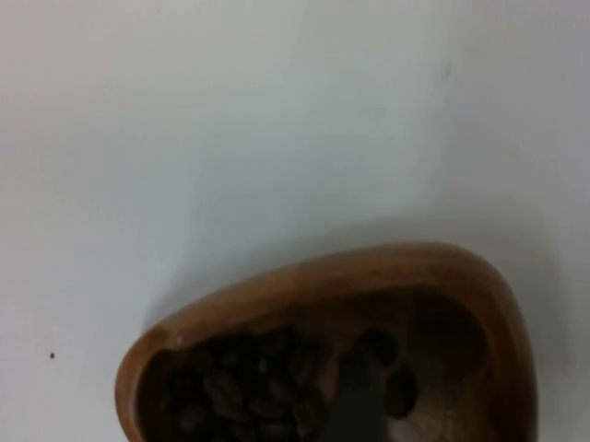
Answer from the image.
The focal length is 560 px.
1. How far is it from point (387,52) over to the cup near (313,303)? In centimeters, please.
6.5cm
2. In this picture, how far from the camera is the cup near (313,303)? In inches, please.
5.4in
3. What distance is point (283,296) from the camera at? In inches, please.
5.5in
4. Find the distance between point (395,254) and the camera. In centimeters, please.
13.7cm
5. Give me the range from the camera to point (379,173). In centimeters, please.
14.1cm
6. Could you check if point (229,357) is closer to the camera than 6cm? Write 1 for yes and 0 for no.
0
